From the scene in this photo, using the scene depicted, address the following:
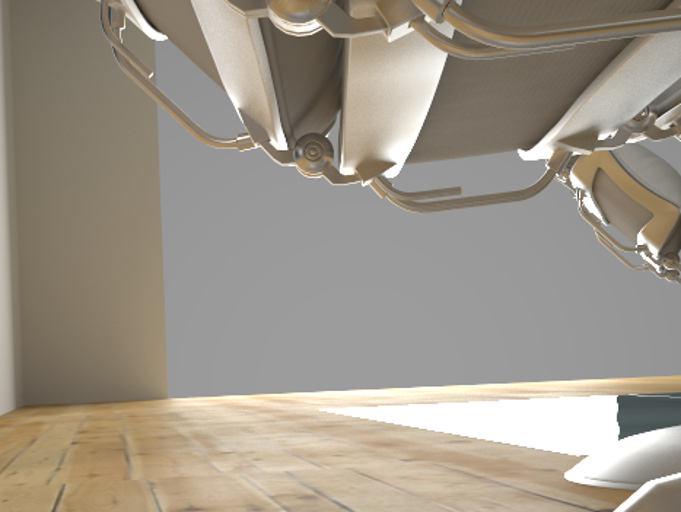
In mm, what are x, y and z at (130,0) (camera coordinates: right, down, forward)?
(-102, -124, 638)

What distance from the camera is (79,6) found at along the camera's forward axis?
6.92 meters

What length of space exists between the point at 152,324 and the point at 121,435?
12.2 feet

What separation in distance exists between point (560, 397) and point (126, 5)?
160 inches

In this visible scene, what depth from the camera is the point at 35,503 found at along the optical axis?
1.57 m

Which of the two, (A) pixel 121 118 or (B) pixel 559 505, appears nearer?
(B) pixel 559 505

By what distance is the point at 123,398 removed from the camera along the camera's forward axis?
678cm

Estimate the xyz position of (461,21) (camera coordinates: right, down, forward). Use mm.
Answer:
(30, -58, 323)

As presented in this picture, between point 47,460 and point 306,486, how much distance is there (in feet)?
2.86

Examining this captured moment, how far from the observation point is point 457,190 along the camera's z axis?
0.65 meters

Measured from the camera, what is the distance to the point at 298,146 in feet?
2.07

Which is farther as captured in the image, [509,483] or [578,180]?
[509,483]

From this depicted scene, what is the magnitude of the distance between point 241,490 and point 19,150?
5464 millimetres

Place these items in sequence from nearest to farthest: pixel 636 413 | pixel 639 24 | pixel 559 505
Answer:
pixel 639 24
pixel 559 505
pixel 636 413

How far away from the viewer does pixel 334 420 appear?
3.47m

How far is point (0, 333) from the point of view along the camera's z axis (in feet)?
17.5

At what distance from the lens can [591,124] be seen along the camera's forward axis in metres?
0.59

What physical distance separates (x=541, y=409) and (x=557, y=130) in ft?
10.2

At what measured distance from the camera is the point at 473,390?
19.8 feet

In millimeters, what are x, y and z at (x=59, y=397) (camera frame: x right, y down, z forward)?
(-1464, 738, 6721)

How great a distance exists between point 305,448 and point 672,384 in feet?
11.8

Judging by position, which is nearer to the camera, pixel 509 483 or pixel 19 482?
pixel 509 483

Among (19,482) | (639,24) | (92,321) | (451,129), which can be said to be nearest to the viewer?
(639,24)
